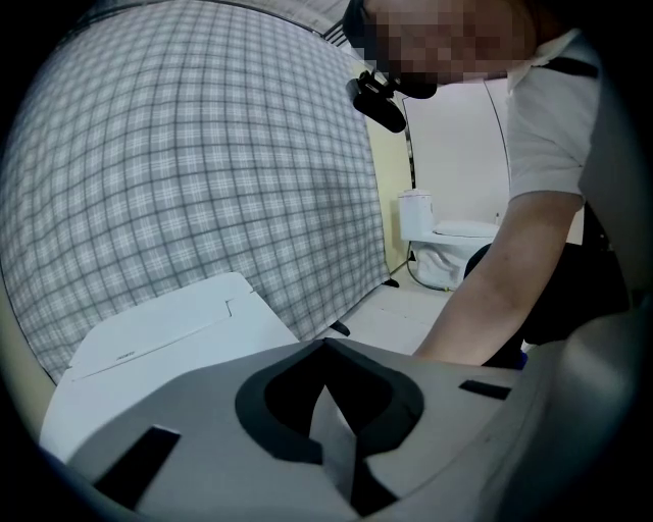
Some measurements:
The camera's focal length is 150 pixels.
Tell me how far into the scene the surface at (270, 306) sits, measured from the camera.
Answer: Looks like 50.5 centimetres.
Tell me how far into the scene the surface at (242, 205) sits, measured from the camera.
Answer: Looks like 40.5 centimetres.
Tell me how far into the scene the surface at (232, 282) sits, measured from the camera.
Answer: Looks like 27.2 centimetres.
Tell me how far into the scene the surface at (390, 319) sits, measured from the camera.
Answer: Looks like 75.3 centimetres.
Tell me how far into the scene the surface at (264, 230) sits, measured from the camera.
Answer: Looks like 46.3 centimetres.
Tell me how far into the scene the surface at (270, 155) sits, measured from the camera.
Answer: Looks like 43.7 centimetres.
